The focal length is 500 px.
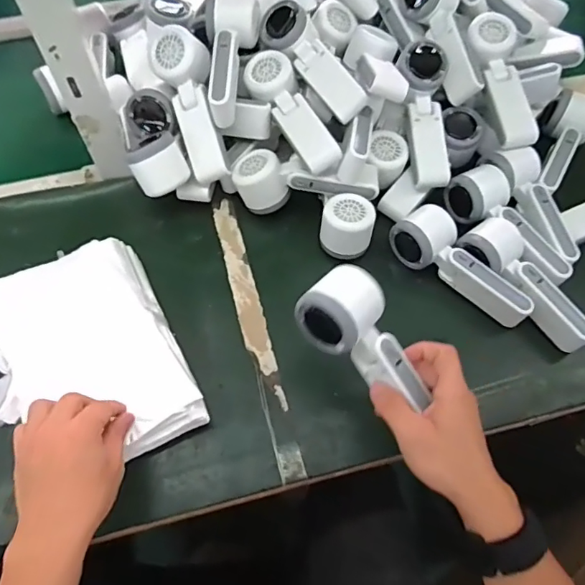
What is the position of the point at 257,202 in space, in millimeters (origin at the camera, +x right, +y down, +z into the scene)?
(-42, -107, 600)

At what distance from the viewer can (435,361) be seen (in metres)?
0.41

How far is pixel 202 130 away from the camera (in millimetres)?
566

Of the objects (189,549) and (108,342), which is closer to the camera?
(108,342)

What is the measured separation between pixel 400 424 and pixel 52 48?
18.28 inches

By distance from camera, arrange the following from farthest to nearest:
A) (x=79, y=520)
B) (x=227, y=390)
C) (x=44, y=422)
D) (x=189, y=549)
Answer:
(x=189, y=549) > (x=227, y=390) > (x=44, y=422) > (x=79, y=520)

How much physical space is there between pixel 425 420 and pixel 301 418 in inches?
5.79

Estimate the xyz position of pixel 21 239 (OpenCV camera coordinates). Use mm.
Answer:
(-316, -61, 586)

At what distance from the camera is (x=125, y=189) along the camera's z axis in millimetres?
618

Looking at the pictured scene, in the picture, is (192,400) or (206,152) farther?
(206,152)

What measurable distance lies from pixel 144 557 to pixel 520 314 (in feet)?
2.99

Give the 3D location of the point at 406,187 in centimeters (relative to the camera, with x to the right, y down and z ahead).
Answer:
(13.7, -12.5, 60.8)

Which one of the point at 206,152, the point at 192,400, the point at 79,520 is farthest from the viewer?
the point at 206,152

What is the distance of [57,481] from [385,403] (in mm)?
256

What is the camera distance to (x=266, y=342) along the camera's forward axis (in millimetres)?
537

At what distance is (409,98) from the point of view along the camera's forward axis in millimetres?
609

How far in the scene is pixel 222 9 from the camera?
57.6cm

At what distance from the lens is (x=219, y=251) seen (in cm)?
59.2

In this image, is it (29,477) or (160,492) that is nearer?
(29,477)

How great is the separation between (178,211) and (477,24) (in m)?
0.42

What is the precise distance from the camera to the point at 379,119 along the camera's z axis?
628 millimetres

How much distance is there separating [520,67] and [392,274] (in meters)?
0.32

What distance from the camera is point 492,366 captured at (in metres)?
0.56
